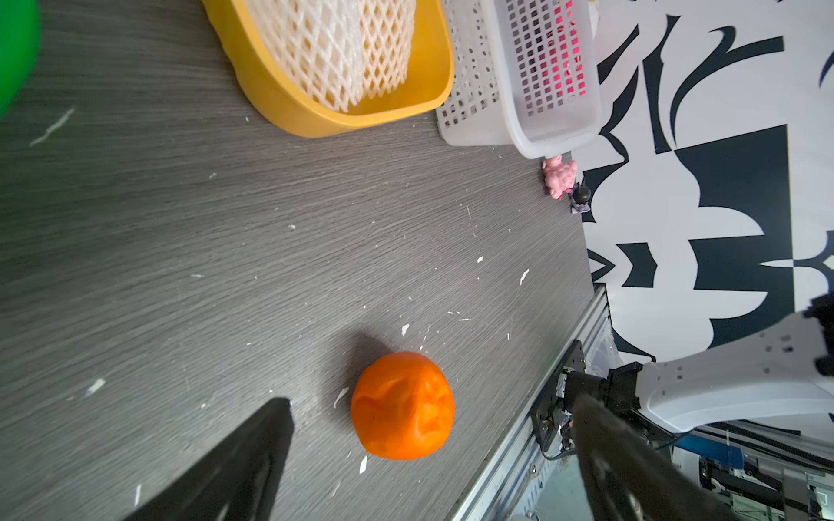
Query: side-to-side offset of the yellow tub located at column 279, row 100 from fingertips
Result: Around 0.081 m left.
Query: side-to-side offset of the bare orange located at column 404, row 400 from fingertips
Result: Around 0.014 m left.
Query: Estimate how much forward motion is left before the fingertips draw level with the bare orange located at column 404, row 400.
Result: Roughly 0.072 m.
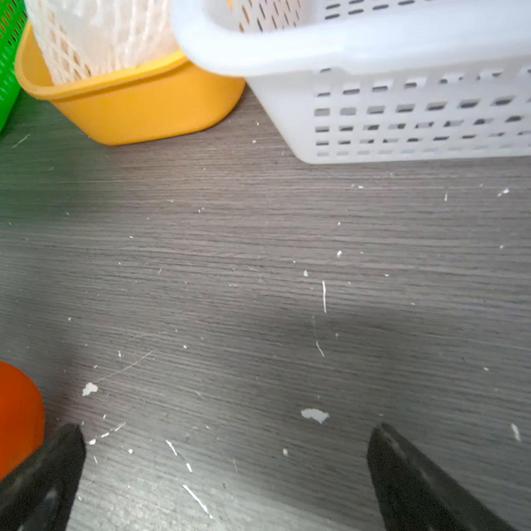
Query: side-to-side offset of the white basket located at column 498, row 98 from fingertips
Result: Around 0.095 m right.
Query: side-to-side offset of the yellow tub located at column 164, row 98 from fingertips
Result: Around 0.043 m left.
Query: Estimate how much forward motion is left before the fingertips draw level with the white basket located at column 498, row 98.
Result: Roughly 0.059 m.
